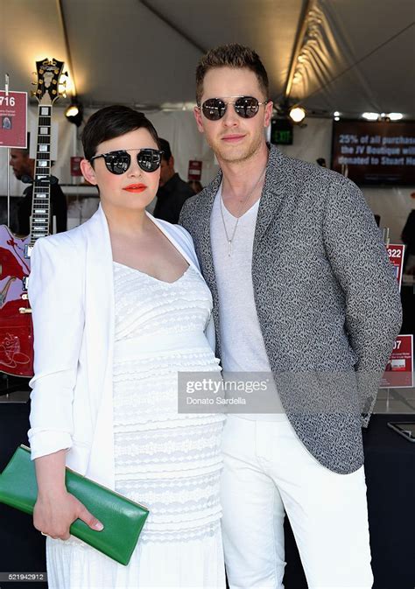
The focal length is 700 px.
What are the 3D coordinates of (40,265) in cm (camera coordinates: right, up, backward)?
(-37, 6, -157)

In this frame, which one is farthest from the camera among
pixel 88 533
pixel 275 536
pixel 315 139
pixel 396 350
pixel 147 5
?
pixel 315 139

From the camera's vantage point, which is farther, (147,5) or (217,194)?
(147,5)

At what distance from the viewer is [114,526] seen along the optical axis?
5.10 ft

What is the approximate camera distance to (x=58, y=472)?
60.3 inches

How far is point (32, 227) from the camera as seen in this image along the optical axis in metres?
2.81

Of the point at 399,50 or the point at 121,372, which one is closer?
the point at 121,372

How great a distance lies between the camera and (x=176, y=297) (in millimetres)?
1677

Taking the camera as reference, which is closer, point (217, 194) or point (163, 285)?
point (163, 285)

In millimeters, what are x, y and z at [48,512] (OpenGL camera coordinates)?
(-351, -481, -1548)

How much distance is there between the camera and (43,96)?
286 cm

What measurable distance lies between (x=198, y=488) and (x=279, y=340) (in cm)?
40

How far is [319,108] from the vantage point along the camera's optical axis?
8555 mm

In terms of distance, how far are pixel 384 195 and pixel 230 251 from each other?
7414 millimetres

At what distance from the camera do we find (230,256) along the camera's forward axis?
183cm

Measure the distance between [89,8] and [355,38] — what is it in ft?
8.15

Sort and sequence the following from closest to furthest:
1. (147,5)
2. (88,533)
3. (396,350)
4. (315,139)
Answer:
(88,533) < (396,350) < (147,5) < (315,139)

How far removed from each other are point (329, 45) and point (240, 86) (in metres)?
5.44

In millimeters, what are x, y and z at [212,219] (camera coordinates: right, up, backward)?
(13, 208, -1934)

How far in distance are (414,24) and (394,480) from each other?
16.9 ft

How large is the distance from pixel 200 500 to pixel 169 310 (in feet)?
1.51

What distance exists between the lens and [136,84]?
770 centimetres

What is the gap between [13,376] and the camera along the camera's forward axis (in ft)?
9.42
